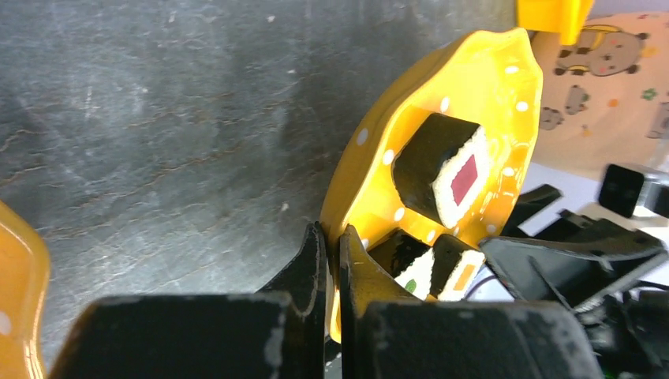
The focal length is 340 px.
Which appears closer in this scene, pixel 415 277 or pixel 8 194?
pixel 8 194

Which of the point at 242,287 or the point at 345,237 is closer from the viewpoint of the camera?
the point at 345,237

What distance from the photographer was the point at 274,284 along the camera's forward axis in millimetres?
85

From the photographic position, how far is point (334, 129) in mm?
206

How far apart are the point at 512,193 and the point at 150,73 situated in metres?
0.240

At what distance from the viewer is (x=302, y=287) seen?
8.2 centimetres

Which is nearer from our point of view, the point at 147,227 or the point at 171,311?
the point at 171,311

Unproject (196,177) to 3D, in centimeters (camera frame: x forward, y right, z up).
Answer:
(14.7, -6.2, 0.5)

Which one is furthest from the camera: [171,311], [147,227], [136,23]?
[147,227]

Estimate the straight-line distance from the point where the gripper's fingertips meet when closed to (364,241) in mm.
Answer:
22

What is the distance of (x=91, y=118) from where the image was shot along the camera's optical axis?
112 mm

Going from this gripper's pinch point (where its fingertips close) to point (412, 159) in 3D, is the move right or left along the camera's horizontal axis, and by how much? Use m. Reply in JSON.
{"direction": "right", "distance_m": 0.035}

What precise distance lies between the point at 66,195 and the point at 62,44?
0.048 metres

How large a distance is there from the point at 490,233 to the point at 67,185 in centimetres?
25.8

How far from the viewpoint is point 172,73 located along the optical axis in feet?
0.414

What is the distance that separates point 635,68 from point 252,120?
1.425 ft

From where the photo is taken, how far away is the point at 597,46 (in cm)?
39.6

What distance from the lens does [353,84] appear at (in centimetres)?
20.7

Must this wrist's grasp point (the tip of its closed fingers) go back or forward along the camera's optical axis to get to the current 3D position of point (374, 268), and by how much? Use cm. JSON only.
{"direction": "back", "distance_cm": 5.4}

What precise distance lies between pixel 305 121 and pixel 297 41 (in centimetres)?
4.1

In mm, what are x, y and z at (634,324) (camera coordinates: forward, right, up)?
(289, 254, -116)

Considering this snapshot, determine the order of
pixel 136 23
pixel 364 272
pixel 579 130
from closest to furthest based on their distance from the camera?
pixel 364 272
pixel 136 23
pixel 579 130

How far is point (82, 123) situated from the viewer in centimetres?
11.0

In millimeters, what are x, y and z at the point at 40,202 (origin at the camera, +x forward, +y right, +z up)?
(108, -96, -4)

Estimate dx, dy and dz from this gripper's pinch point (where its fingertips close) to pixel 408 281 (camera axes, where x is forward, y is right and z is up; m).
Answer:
(0.016, 0.035, -0.025)

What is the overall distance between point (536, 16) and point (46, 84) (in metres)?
0.434

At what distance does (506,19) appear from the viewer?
36.8 cm
